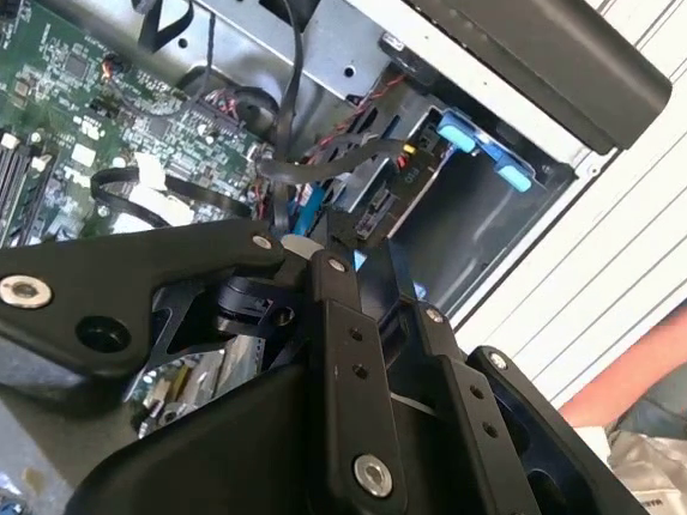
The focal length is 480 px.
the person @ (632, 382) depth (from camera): 0.570 m.
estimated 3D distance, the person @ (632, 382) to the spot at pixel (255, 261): 0.613 m.
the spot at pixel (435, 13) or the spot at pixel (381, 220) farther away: The spot at pixel (381, 220).
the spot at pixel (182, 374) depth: 0.407 m.
